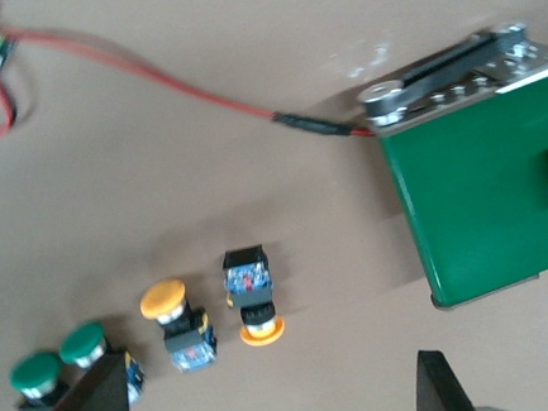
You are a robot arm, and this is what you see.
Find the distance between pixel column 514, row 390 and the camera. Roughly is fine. 510 mm.
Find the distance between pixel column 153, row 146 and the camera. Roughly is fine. 375 mm.
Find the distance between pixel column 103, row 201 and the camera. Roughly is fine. 394 mm.
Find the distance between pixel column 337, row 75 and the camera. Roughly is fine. 355 mm.
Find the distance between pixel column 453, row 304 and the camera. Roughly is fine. 367 mm.
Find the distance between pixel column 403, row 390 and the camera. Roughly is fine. 502 mm.
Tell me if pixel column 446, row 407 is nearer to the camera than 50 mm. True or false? False.
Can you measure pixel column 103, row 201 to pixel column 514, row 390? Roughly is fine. 450 mm.
